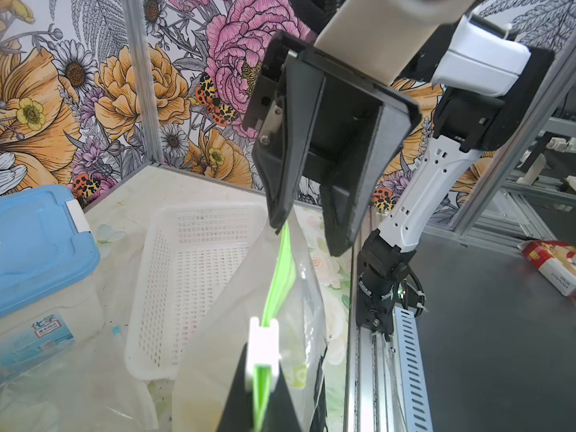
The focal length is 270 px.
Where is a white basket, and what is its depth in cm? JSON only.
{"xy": [201, 238], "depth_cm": 65.6}
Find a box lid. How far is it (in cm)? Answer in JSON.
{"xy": [20, 244], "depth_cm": 39.6}
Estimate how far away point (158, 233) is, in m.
0.562
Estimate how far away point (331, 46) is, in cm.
15.5
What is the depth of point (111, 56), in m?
0.742
